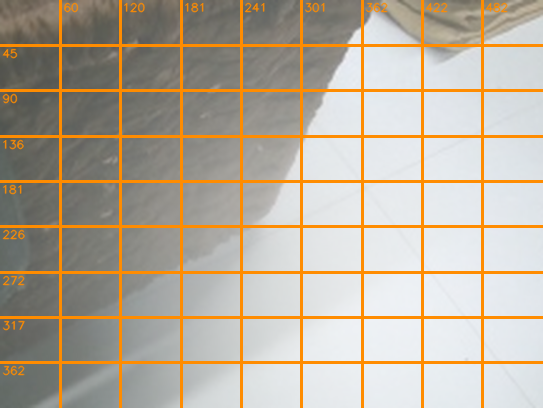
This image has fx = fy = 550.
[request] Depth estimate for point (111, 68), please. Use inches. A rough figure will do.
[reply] 4 inches
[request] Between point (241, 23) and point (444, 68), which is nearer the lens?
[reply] point (241, 23)
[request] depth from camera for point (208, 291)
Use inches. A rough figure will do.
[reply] 7 inches
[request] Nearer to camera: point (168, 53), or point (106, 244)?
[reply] point (168, 53)
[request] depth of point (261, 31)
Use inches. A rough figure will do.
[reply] 4 inches
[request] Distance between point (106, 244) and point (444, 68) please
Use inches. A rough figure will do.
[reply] 8 inches
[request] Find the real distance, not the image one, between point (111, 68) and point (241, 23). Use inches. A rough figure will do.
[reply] 1 inch
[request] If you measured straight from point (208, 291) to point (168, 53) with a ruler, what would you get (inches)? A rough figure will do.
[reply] 4 inches
